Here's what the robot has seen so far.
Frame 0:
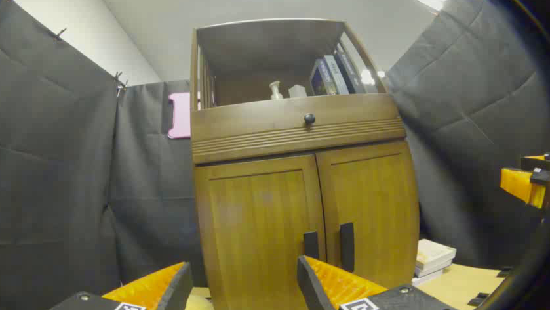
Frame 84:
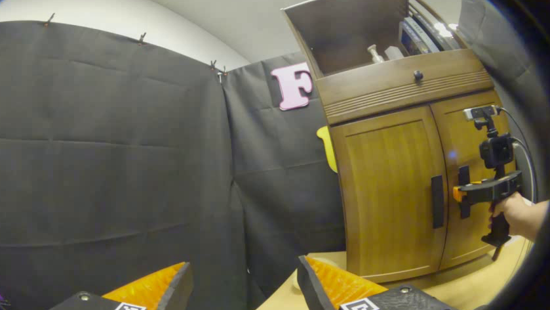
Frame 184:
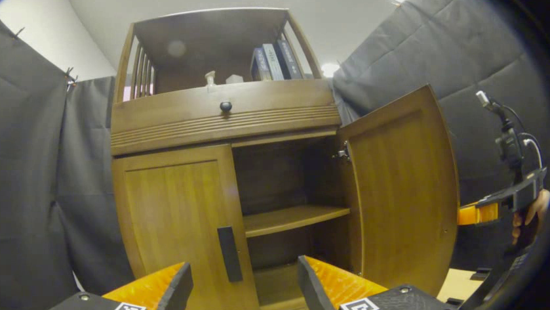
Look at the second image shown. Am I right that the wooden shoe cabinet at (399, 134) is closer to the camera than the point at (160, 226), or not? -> yep
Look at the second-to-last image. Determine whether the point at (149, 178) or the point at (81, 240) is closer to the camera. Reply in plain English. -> the point at (81, 240)
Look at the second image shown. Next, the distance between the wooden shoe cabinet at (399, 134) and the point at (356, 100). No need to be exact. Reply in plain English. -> I'd say 119 millimetres.
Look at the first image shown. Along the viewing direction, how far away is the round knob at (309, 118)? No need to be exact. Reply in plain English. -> Looks like 452 millimetres.
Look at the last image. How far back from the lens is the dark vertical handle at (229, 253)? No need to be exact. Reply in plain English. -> Around 406 millimetres.
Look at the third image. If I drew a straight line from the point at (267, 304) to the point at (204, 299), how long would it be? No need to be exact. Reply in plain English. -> Straight line: 188 millimetres.
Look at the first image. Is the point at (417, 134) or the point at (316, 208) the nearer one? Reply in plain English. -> Looks like the point at (316, 208).
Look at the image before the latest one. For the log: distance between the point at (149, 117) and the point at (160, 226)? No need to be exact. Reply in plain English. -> Looks like 439 millimetres.
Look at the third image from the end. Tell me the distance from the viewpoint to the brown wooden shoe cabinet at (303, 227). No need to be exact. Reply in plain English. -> Maybe 403 millimetres.
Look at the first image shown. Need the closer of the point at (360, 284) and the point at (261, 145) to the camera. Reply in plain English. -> Pretty sure it's the point at (360, 284).
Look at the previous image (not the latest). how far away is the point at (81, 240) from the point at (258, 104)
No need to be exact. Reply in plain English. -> They're about 900 millimetres apart.
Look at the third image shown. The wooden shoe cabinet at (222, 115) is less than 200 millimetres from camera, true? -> nope
